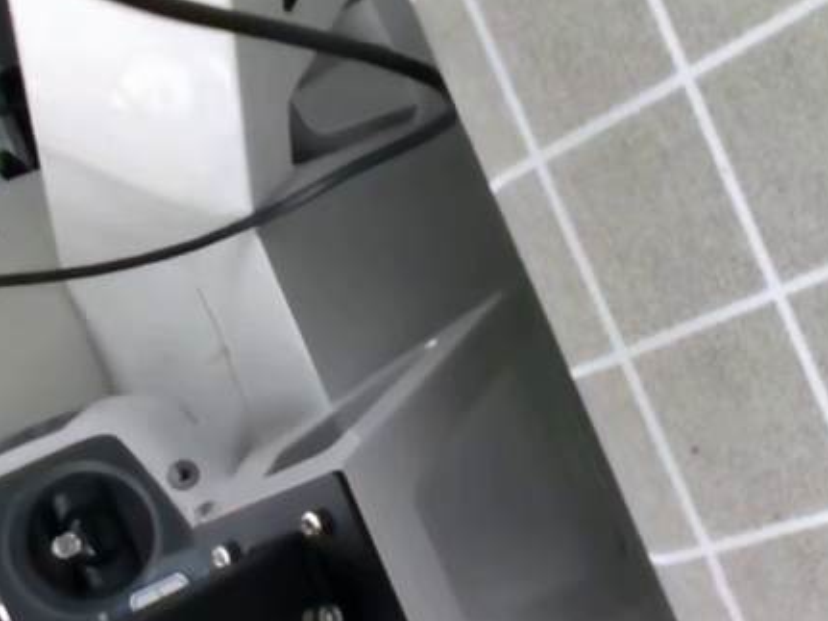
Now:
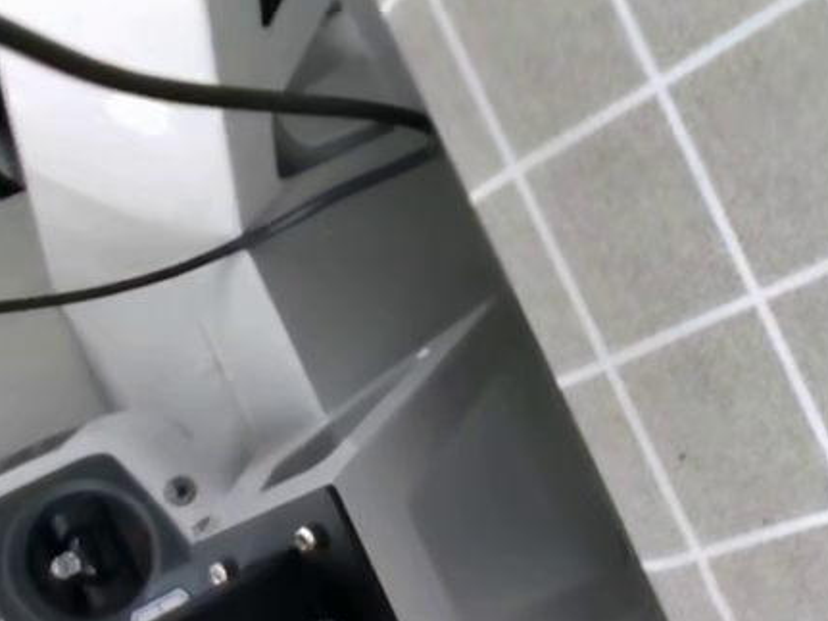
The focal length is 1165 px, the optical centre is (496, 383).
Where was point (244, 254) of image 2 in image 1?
[254, 236]
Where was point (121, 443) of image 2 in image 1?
[126, 425]
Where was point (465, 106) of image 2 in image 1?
[490, 93]
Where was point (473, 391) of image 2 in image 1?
[479, 383]
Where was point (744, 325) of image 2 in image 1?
[763, 320]
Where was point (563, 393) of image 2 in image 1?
[577, 384]
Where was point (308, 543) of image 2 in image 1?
[313, 527]
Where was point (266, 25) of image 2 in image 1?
[287, 9]
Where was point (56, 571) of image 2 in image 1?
[56, 552]
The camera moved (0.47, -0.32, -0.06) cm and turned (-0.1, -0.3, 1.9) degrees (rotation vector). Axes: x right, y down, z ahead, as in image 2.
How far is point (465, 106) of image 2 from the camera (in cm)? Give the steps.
Same point in image 1: (490, 93)
Lens distortion: small
Without the rotation = (490, 93) rotated by (0.1, 0.3, -1.9) degrees = (486, 91)
Shift in x = 486 − 465 = 21 px
Pixels from centre = 486 − 496 = -10 px
Depth = (focal length × move right − pixels from centre × move ahead) ÷ shift = (1165 × 0.47 − (-10) × (-0.06)) ÷ 21 = (547.55 − 0.6) ÷ 21 = 546.95 ÷ 21 = 26.0 cm
